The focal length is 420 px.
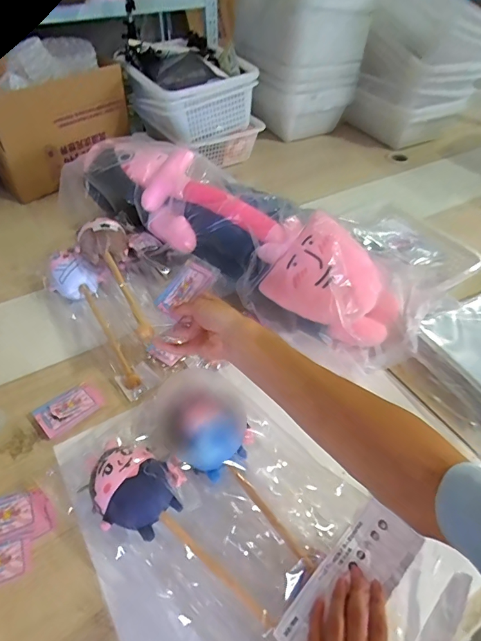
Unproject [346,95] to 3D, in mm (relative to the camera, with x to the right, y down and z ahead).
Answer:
(334, -707, 1317)

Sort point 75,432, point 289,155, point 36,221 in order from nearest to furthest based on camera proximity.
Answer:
point 75,432
point 36,221
point 289,155

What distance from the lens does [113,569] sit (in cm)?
48.1

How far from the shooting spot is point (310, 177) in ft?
4.586

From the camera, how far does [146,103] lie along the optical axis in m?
1.122

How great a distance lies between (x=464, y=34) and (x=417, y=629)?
1.444 meters

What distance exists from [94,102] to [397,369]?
0.953 metres

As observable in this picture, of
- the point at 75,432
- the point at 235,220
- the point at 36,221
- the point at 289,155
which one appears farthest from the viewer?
the point at 289,155

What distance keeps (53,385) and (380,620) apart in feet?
1.772

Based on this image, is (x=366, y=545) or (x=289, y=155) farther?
(x=289, y=155)

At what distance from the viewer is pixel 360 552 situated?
1.582ft

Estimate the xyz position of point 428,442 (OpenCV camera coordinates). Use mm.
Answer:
(166, 107, 370)

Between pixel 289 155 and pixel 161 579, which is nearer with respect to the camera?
pixel 161 579

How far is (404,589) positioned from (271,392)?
0.287 meters

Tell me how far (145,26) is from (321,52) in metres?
1.373

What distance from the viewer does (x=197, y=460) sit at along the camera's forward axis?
53.8cm

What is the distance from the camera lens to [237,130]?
3.781 ft

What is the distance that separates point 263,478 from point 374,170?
108.2 cm

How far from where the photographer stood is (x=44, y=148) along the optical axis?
40.63 inches

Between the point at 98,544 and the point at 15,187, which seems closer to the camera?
the point at 98,544

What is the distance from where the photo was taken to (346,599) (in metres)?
0.445

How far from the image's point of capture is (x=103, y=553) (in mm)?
491

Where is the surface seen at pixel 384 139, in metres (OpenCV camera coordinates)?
(0.477, -0.601, 1.390)
